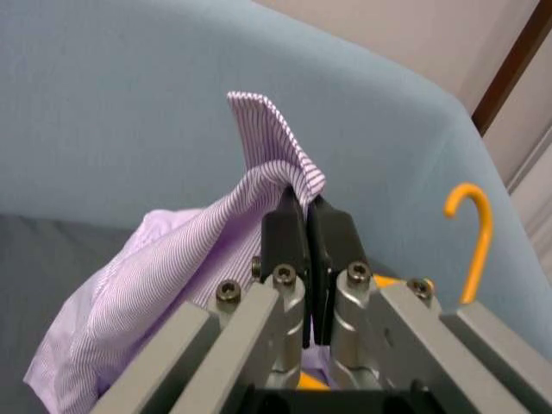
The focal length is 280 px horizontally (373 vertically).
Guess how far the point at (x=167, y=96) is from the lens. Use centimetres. The depth is 48.9 centimetres.
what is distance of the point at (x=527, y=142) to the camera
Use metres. The point at (x=527, y=142) sits about 0.964 metres away.
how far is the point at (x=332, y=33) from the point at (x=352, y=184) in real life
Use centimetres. Just about 26.8 centimetres.
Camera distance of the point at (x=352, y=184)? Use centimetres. Roughly 67.3 centimetres.
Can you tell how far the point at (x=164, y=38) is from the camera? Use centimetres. Its depth is about 45.5 centimetres.
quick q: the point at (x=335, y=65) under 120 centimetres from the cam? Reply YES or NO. YES
